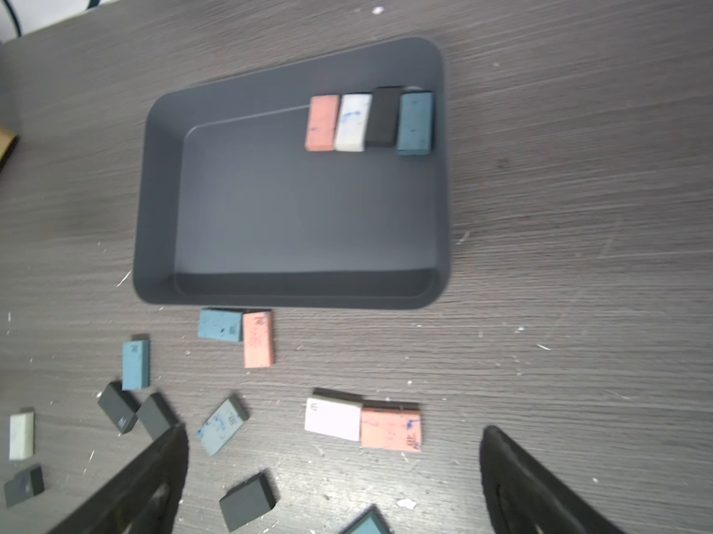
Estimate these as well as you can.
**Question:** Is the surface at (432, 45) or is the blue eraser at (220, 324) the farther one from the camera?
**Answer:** The blue eraser at (220, 324)

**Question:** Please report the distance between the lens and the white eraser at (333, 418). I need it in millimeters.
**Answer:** 236 millimetres

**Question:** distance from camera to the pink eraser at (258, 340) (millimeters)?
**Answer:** 258 millimetres

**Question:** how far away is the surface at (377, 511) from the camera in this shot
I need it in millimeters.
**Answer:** 227 millimetres

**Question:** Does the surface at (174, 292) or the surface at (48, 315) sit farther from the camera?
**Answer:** The surface at (48, 315)

